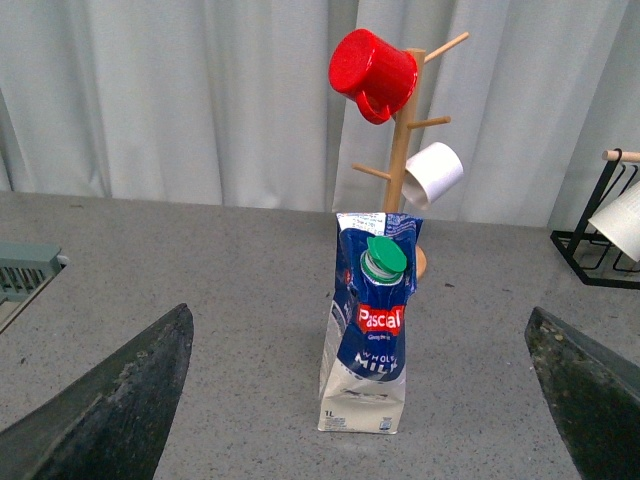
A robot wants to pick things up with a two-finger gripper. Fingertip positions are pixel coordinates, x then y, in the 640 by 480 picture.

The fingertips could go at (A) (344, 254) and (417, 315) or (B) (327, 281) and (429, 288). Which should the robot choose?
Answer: B

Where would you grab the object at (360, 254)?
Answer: [[347, 300], [427, 255]]

